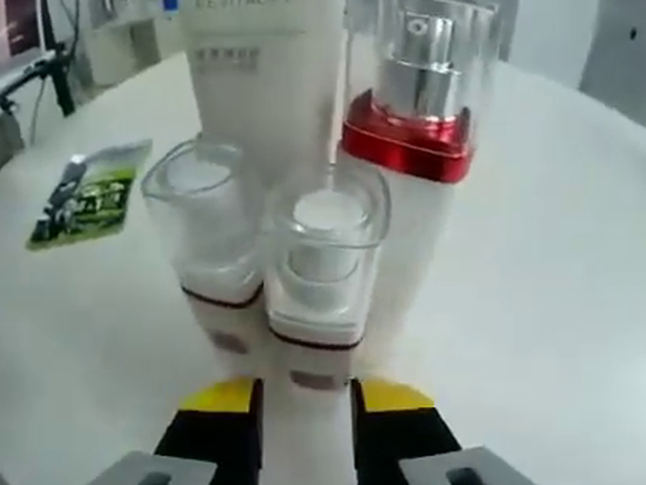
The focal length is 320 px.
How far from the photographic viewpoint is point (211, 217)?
79 mm

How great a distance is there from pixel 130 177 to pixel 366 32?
0.293 m

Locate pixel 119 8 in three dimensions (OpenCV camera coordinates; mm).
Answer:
(-2080, -2450, 2192)

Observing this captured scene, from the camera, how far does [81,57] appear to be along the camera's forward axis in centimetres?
237.9

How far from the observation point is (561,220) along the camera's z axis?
25.9cm

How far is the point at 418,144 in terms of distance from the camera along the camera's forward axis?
0.079 meters

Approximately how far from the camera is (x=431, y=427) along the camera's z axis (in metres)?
0.073

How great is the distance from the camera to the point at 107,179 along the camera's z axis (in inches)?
10.96

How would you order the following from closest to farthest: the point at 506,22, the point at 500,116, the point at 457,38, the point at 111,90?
the point at 457,38 < the point at 500,116 < the point at 111,90 < the point at 506,22

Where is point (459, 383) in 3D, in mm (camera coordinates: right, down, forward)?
(77, 79, 158)

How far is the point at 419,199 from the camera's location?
86mm

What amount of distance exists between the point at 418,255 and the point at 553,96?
82.4 cm

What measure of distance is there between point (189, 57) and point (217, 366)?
0.493 feet

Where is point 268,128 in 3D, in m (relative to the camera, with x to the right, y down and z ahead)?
(-0.017, -0.036, 0.096)

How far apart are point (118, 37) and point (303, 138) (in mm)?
3574

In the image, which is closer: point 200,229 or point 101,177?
point 200,229

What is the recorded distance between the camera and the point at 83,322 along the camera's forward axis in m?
0.170

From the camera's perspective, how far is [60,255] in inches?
8.17

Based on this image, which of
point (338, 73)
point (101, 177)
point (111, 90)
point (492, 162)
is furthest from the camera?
point (111, 90)

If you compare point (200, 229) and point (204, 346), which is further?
point (204, 346)

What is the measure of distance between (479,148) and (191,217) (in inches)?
14.07

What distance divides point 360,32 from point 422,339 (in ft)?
0.529
